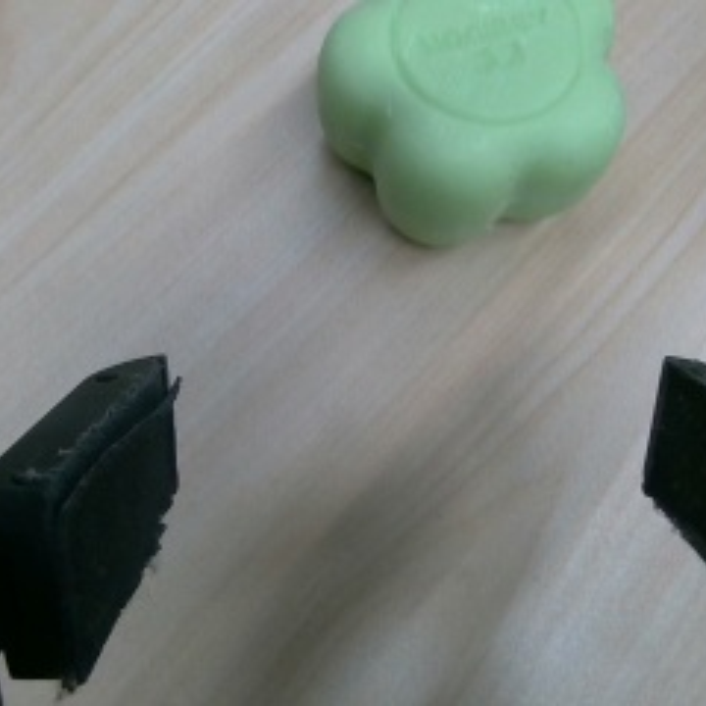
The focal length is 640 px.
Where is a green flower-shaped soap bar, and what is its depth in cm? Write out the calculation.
Position in the image: (472, 86)
Endpoints: (325, 123), (622, 123)
Span in the image = 622 - 325 = 297 px
Physical span ~ 6.0 cm
Depth = focal length * physical span / span in the image = 640 * 6.0 / 297 = 12.9 cm
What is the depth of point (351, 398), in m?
0.146
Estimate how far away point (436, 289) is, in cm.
15.2
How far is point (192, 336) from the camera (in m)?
0.148
